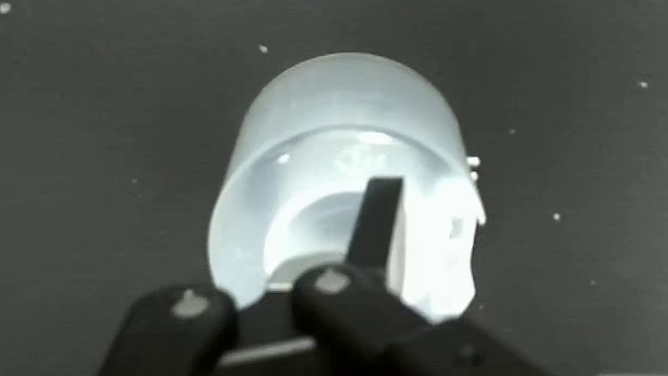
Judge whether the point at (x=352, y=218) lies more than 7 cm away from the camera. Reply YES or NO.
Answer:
YES
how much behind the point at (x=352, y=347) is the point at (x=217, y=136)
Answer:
11.2 cm
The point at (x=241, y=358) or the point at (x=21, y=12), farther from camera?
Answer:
the point at (x=21, y=12)
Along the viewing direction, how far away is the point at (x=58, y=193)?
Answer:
22.3 cm
